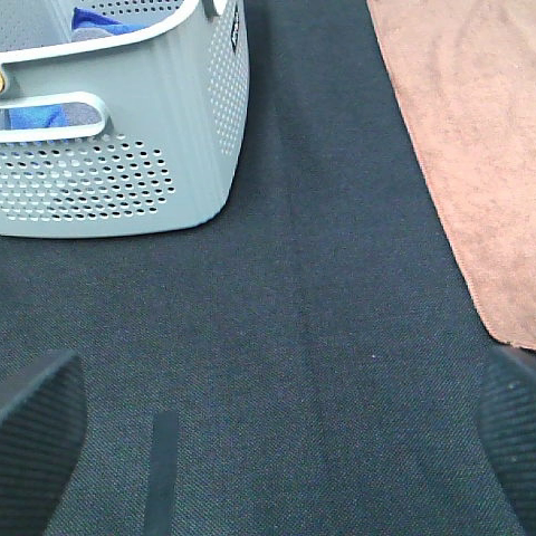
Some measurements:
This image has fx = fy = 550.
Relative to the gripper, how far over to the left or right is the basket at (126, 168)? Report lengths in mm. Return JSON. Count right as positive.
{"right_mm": -112}
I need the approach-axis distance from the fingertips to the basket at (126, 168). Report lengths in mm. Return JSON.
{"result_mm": 307}
